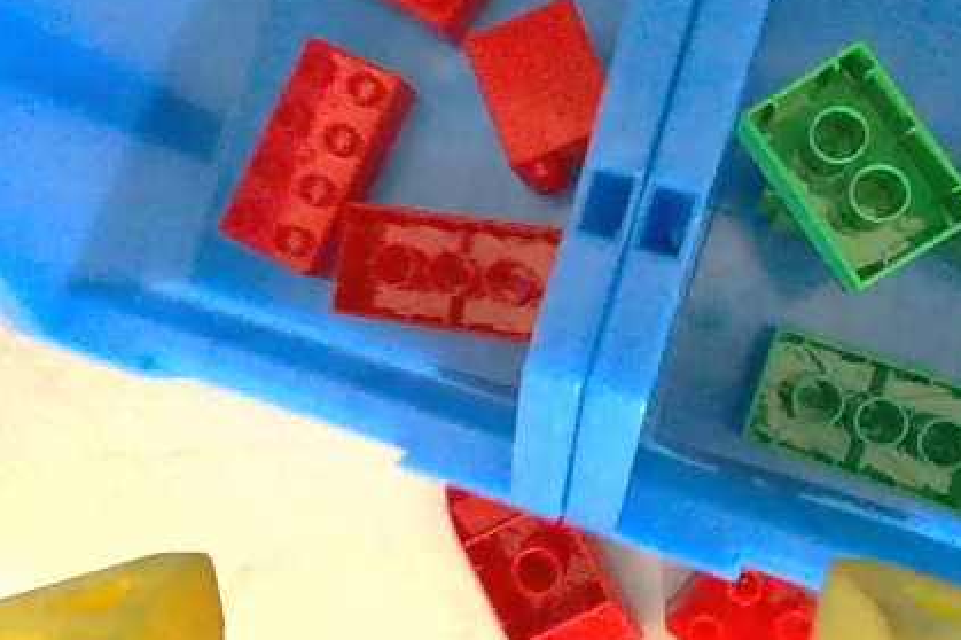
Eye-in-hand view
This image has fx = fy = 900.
[request] Find the left/right offset of the tray located at (19, 186) relative to the tips of the gripper. A rough figure will do.
[reply] 5 in left.
[request] Given the gripper's current pointing direction, how far ahead of the fingertips is the tray located at (19, 186)? A rough figure will do.
[reply] The tray located at (19, 186): 5 in.
